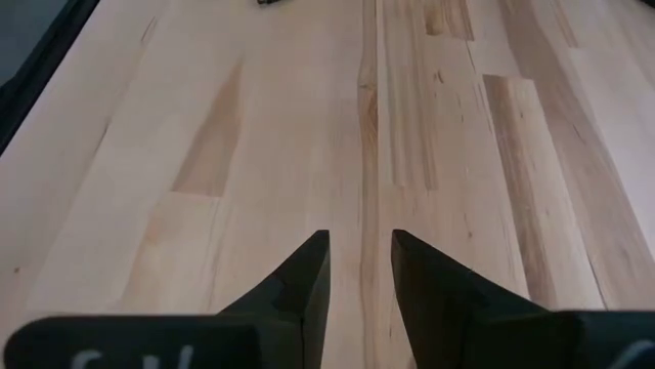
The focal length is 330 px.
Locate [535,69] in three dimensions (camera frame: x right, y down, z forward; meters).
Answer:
(0.167, -0.096, 0.275)

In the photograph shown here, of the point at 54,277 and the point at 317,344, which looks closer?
the point at 317,344

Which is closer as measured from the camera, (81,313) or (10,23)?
(81,313)

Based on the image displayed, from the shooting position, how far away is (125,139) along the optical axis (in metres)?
0.206

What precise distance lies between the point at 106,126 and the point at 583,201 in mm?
315

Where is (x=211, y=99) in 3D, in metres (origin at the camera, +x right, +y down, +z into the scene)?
(-0.085, -0.058, 0.227)

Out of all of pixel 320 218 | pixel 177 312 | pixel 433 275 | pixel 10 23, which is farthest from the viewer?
pixel 10 23

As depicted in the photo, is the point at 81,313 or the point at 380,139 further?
the point at 380,139

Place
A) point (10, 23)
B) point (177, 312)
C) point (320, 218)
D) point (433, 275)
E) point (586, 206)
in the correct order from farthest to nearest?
point (10, 23) > point (586, 206) > point (320, 218) > point (177, 312) > point (433, 275)

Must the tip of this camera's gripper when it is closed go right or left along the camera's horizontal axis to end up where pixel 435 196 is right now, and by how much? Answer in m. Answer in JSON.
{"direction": "right", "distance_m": 0.053}

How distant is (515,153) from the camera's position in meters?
0.232

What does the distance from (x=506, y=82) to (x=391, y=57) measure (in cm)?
9.4

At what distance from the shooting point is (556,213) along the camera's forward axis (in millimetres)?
212

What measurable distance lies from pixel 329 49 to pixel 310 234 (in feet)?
0.500

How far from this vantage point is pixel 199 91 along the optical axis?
22.9 centimetres

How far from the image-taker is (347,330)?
0.168 m

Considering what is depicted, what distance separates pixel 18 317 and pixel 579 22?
1.530 ft

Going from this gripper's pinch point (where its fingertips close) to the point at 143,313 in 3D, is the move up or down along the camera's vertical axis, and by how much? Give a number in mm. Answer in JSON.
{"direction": "down", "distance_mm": 45}

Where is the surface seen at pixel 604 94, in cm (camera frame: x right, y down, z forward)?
(22.0, -7.3, 26.9)

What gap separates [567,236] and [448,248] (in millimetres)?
79

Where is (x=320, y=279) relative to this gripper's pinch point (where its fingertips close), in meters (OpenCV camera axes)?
(-0.014, 0.003, -0.033)

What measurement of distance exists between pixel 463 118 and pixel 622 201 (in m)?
0.119

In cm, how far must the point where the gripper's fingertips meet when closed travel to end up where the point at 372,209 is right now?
9.3

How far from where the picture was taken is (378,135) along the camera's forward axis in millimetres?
227

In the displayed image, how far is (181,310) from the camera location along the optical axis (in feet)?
0.542

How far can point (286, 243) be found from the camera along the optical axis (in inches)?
7.34

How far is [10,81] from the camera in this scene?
0.219m
